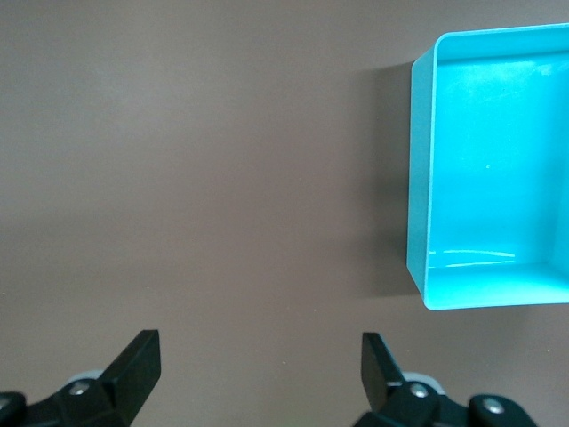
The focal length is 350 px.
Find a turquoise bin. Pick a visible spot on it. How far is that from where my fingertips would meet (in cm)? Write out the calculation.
Where the fingertips would meet: pixel (264, 340), depth ≈ 16.4 cm
Turquoise bin: pixel (498, 178), depth ≈ 48.7 cm
Ahead = object depth - fingertip depth = 48.7 - 16.4 = 32.3 cm
Right of the fingertips ≈ 31.3 cm
Down from the fingertips ≈ -11.2 cm
Distance = √(ahead² + right² + down²) = √(32.3² + 31.3² + (-11.2)²) = 46.4 cm
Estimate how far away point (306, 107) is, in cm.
46.9
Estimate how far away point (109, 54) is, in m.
0.455
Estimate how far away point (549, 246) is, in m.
0.511
